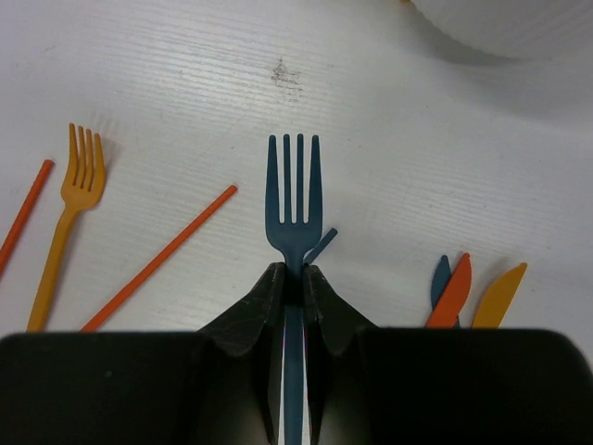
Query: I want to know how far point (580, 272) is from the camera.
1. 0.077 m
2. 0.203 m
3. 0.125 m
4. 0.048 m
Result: 2
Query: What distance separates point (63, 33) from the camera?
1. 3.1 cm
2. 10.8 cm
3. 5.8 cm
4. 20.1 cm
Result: 4
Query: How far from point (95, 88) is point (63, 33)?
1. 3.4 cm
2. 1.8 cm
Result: 1
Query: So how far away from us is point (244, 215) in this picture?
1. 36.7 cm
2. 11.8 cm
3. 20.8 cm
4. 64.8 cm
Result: 3
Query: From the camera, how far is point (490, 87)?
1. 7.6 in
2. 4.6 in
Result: 1
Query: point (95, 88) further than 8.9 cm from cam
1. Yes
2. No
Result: 1
